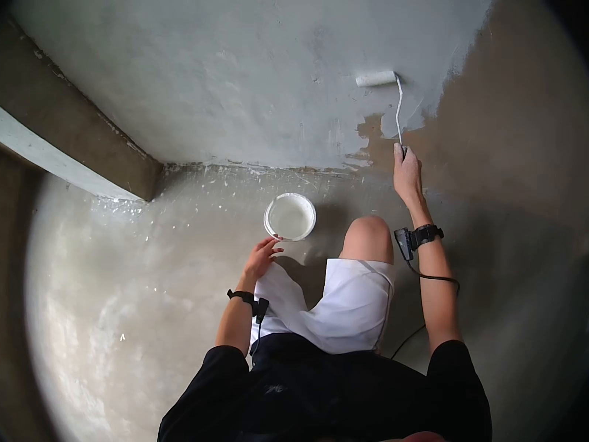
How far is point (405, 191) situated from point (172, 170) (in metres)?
1.10

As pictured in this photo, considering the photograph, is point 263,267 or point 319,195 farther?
point 319,195

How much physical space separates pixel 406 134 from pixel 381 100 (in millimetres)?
182

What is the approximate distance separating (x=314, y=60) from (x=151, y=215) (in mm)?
1041

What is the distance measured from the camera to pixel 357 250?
0.44 meters

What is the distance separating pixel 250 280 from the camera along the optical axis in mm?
636

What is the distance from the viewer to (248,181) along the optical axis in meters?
1.02

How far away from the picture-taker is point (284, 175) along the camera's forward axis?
3.384 feet

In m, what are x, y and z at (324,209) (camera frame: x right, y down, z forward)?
(0.131, -0.050, 0.976)

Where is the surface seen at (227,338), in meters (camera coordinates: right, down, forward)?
(-0.140, 0.253, 0.425)

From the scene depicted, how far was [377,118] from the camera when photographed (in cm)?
59.5

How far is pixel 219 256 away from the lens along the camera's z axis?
948 millimetres

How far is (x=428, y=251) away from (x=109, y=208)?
1.52 meters

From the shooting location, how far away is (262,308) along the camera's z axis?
23.39 inches

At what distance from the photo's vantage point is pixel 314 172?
3.345 feet

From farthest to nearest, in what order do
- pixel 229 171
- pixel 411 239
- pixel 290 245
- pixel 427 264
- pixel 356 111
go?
pixel 229 171, pixel 290 245, pixel 356 111, pixel 411 239, pixel 427 264

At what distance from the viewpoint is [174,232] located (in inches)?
38.23

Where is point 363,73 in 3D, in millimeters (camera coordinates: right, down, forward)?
(168, -345, 434)

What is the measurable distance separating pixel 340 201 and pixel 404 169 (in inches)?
21.42

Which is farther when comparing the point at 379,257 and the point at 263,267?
the point at 263,267

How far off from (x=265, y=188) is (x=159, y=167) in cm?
60.2

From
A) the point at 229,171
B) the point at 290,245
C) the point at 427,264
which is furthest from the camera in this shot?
the point at 229,171

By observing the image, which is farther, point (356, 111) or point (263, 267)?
point (263, 267)
